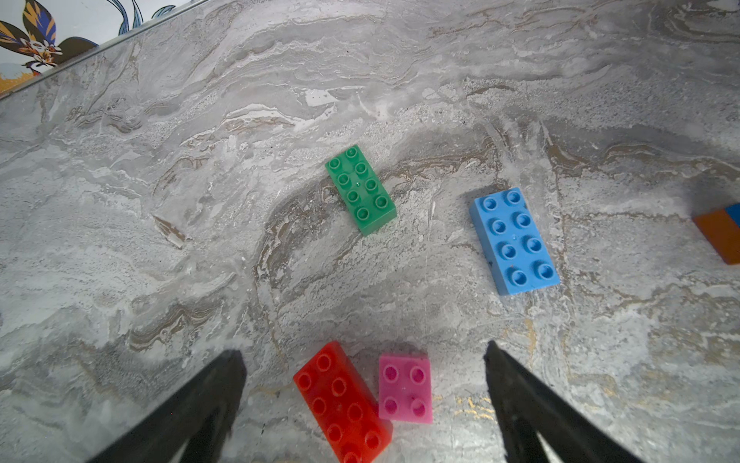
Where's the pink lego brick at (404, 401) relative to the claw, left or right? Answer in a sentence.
To grasp the pink lego brick at (404, 401), the jaws have to slide right.
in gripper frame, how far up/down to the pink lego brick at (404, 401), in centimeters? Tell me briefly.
You'd move 7 centimeters down.
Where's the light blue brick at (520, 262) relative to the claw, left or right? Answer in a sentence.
To grasp the light blue brick at (520, 262), the jaws have to slide right.
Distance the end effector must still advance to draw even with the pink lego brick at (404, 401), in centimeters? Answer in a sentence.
Projected onto the approach axis, the distance from the fingertips to the pink lego brick at (404, 401) comes to 3 centimeters.
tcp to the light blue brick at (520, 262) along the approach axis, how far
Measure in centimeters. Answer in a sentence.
The approach-axis offset between the TCP and the light blue brick at (520, 262) is 8 centimeters.
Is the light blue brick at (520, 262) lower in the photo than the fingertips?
No.
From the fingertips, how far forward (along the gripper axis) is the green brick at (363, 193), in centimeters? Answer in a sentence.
Along where the gripper points, the separation between its tips and the green brick at (363, 193) is 13 centimeters.
